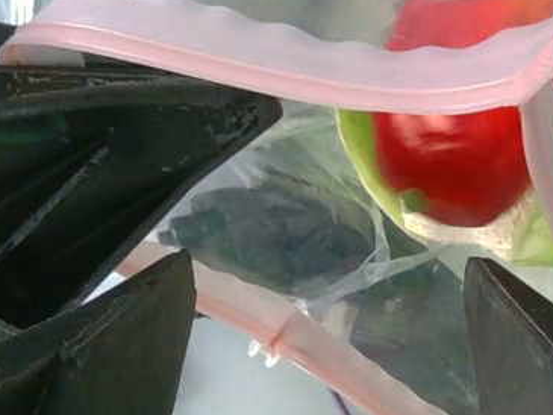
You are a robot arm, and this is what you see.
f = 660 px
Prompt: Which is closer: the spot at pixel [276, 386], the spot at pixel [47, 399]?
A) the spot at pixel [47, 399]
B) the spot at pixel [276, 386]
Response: A

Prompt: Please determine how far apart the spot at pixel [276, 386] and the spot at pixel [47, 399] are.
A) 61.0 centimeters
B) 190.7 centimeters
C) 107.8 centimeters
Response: A

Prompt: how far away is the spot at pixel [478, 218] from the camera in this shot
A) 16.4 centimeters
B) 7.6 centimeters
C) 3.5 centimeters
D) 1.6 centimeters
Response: A

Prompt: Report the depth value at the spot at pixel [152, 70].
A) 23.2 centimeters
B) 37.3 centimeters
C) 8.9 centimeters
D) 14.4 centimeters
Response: D

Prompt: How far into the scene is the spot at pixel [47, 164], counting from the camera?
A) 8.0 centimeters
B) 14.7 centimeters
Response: B

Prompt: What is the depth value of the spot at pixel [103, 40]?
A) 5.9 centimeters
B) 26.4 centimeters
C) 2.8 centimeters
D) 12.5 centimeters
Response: D

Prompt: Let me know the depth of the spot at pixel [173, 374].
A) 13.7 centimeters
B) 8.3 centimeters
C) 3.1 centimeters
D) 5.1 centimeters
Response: A

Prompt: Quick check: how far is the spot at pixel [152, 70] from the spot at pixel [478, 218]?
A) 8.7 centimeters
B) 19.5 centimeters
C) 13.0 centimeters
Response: A

